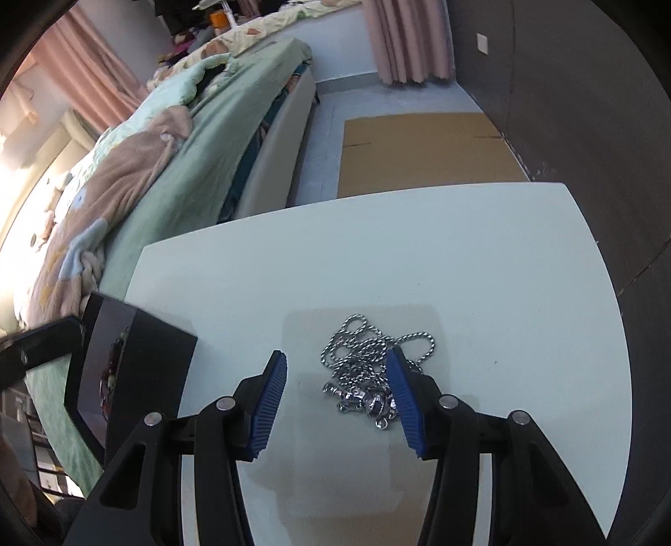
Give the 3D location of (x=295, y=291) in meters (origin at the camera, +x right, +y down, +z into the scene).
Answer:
(-0.025, 0.002, 0.166)

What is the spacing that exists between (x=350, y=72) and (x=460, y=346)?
5.480 ft

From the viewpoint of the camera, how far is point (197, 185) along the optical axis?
36.2 centimetres

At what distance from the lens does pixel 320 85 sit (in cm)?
121.9

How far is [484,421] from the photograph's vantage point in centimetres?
6.6

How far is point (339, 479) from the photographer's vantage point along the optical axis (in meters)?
0.108

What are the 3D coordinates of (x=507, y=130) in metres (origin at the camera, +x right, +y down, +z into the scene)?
(0.683, -0.623, 0.707)

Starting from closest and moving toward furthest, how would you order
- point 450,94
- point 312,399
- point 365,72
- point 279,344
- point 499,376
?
1. point 499,376
2. point 312,399
3. point 279,344
4. point 450,94
5. point 365,72

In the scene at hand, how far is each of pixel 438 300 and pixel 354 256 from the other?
60 millimetres

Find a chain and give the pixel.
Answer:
[369,370]

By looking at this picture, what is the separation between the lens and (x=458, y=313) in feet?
0.426

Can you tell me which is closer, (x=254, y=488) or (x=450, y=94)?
(x=254, y=488)

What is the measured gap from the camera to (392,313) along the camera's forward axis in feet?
0.465

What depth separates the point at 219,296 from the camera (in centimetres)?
18.2

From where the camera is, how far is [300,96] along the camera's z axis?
2.906ft

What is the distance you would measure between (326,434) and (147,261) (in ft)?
0.863

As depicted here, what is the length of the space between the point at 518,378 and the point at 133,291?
0.344 metres
